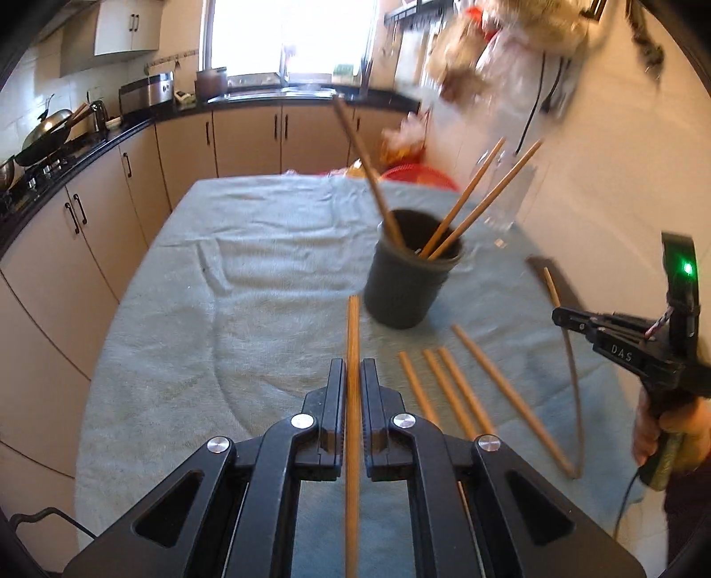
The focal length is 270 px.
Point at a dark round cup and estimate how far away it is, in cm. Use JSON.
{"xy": [403, 283], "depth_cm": 24.1}
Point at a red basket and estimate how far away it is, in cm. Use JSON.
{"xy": [425, 175], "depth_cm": 91.8}
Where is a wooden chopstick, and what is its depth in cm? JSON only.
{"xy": [519, 165], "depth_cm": 19.4}
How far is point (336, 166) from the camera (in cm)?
138.9
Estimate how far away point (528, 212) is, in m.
0.61
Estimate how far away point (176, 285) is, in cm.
28.1
